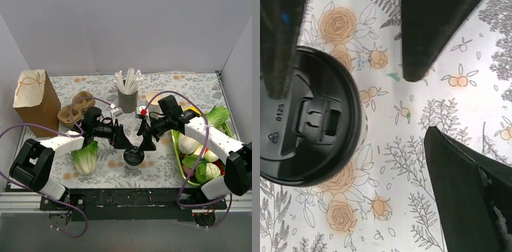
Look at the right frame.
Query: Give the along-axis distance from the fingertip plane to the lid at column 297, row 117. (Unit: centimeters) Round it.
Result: About 3 cm, forward only.
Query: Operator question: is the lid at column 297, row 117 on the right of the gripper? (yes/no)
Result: No
